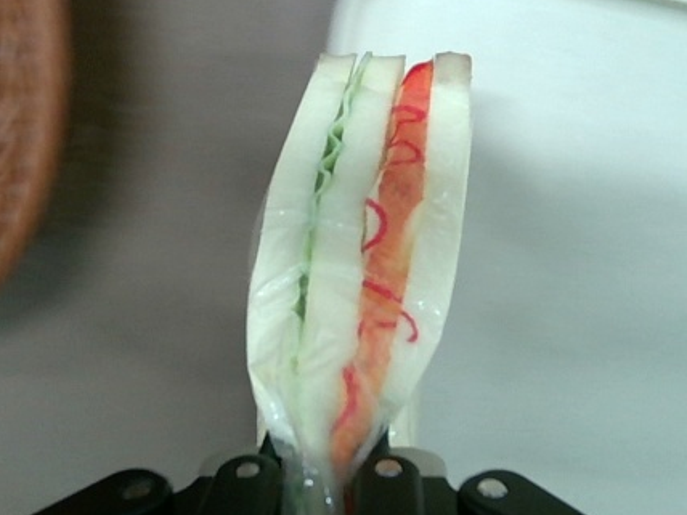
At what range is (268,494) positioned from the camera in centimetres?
11.4

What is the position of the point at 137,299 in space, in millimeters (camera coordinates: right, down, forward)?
(-95, 19, 296)

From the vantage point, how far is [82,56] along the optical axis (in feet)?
0.859

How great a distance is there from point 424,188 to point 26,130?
144 mm

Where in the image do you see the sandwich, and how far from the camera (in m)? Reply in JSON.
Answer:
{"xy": [363, 294], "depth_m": 0.142}

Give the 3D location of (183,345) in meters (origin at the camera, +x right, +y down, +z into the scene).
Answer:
(-0.075, 0.041, 0.301)

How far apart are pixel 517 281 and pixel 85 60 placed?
20.4 cm

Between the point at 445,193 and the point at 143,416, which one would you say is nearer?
the point at 445,193

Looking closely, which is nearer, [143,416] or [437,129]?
[437,129]

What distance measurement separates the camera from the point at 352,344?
13.7 cm

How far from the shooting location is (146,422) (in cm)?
31.9

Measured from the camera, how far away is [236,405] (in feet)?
1.006

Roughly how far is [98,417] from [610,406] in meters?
0.246

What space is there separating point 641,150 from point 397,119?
0.123m

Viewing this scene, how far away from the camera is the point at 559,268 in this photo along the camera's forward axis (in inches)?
10.10

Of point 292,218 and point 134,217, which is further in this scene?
point 134,217

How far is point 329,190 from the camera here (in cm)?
15.7

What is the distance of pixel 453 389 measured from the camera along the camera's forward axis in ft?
0.930
